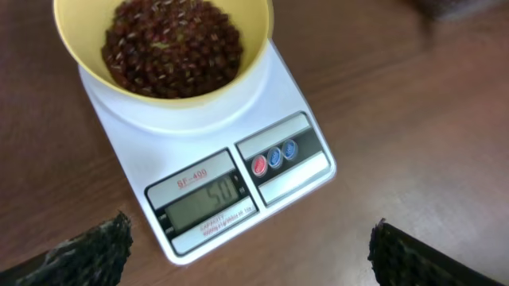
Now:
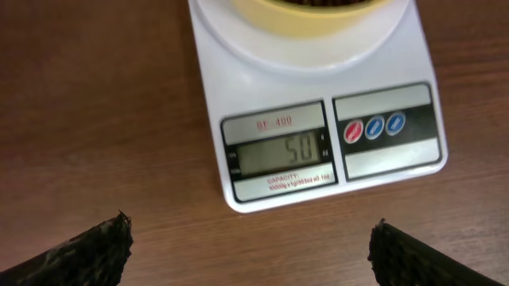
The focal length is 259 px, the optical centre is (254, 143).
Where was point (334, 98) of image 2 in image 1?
[236, 144]
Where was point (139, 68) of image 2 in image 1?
[52, 161]
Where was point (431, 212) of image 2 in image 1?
[338, 208]
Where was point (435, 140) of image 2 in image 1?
[322, 153]
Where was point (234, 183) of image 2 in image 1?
[171, 240]
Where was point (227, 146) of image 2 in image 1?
[155, 210]
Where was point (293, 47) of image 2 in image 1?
[189, 113]
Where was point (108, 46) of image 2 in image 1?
[11, 147]
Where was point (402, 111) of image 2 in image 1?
[291, 138]
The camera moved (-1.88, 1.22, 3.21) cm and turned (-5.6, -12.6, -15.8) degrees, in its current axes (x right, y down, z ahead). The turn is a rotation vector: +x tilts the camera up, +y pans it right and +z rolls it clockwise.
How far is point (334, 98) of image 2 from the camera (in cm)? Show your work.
Match in image 1: (236, 144)
Lens distortion: small
Corrected for the turn = (236, 144) rotated by (5.6, 12.6, 15.8) degrees = (297, 122)
Parallax in x = 297 − 334 = -37 px
Pixels from centre = 297 − 254 = 43 px
Depth = (focal length × move right − pixels from centre × move ahead) ÷ parallax = (259 × (-1.88) − 43 × 3.21) ÷ (-37) = (-486.92 − 138.03) ÷ (-37) = -624.95 ÷ (-37) = 16.9 cm
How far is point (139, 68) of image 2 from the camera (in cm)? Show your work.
Match in image 1: (52, 161)
Lens distortion: small
Corrected for the turn = (52, 161) rotated by (5.6, 12.6, 15.8) degrees = (135, 93)
Parallax in y = 93 − 68 = 25 px
Pixels from centre = 93 − 143 = -50 px
Depth = (focal length × move down − pixels from centre × move ahead) ÷ parallax = (259 × 1.22 − (-50) × 3.21) ÷ 25 = (315.98 − (-160.5)) ÷ 25 = 476.48 ÷ 25 = 19.1 cm
